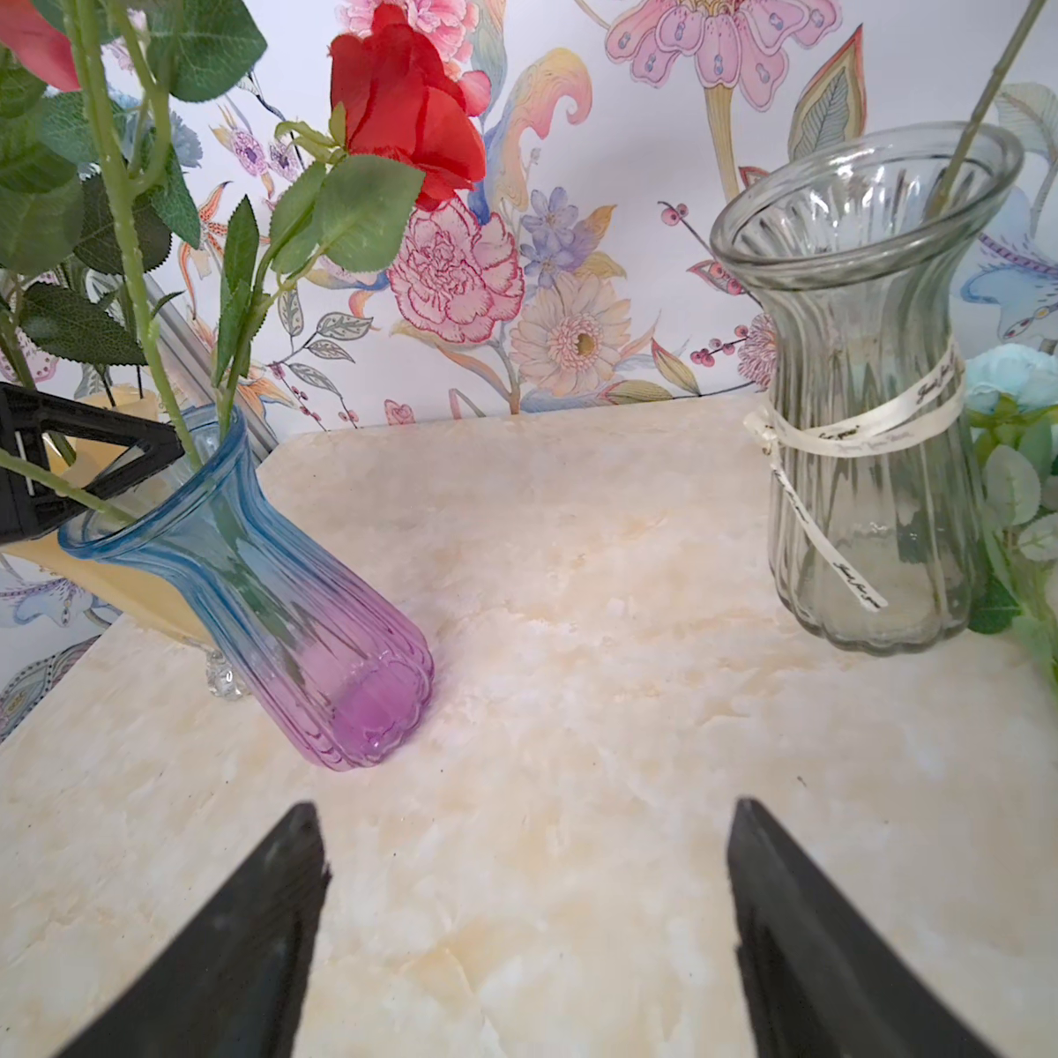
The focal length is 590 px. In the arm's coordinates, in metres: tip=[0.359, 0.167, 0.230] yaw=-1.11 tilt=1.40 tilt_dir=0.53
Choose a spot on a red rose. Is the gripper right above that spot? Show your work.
Red rose: pixel (404, 100)
Where the gripper would land: below the picture
Offset right in the picture ≈ -0.017 m
Offset up in the picture ≈ 0.234 m
Picture right, in the arm's axes = (cos(yaw), sin(yaw)) = (cos(-1.11), sin(-1.11)) = (0.445, -0.896)
Picture up, in the arm's axes = (-sin(yaw), cos(yaw)) = (0.896, 0.445)
Move = offset right × picture right + offset up × picture up = -0.017 × (0.445, -0.896) + 0.234 × (0.896, 0.445) = (0.202, 0.119) m
Goal = tip + move = (0.359, 0.167) + (0.202, 0.119) = (0.561, 0.286) m
Length of the move = √(0.202² + 0.119²) = 0.234 m
Lined up (within 0.02 m)? 0.234 ≥ 0.02, so no
